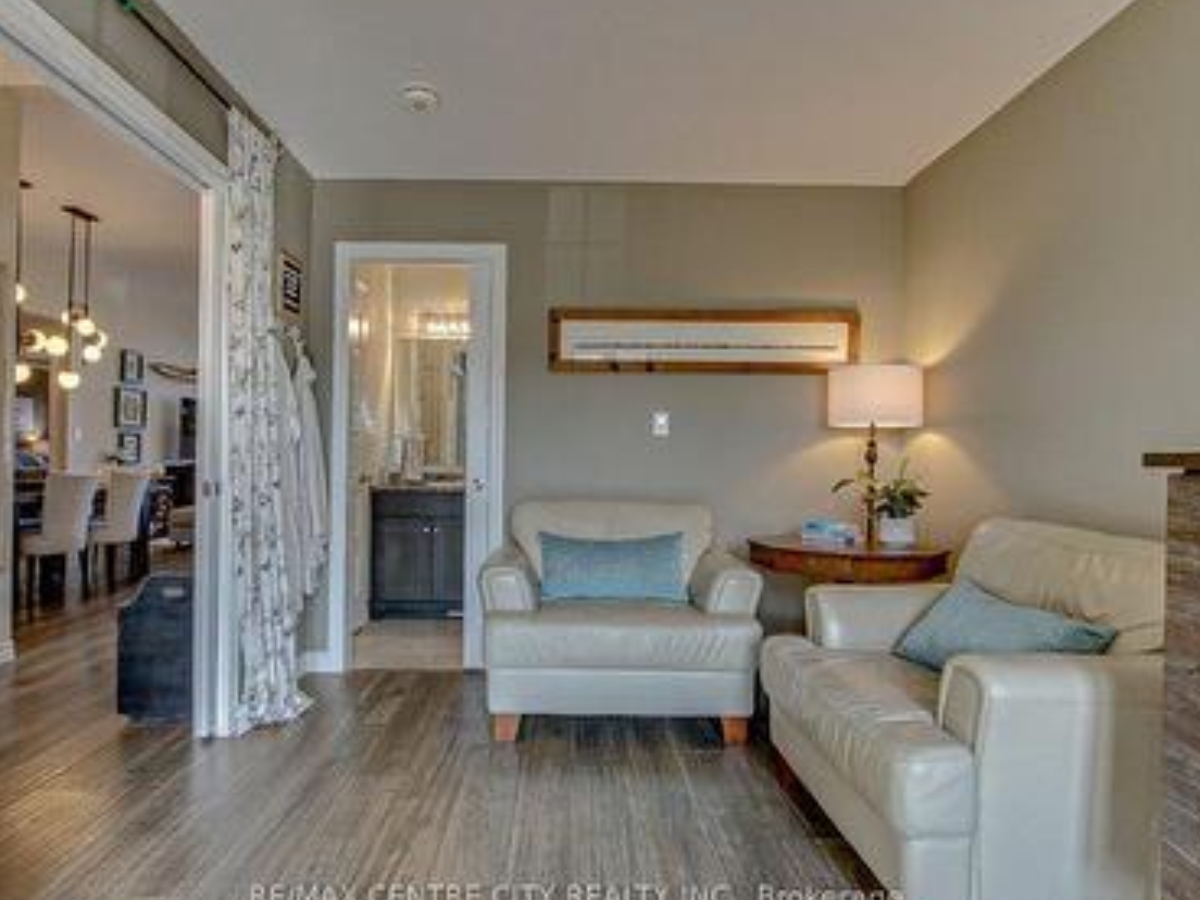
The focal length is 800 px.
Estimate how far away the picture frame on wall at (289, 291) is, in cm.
372.4
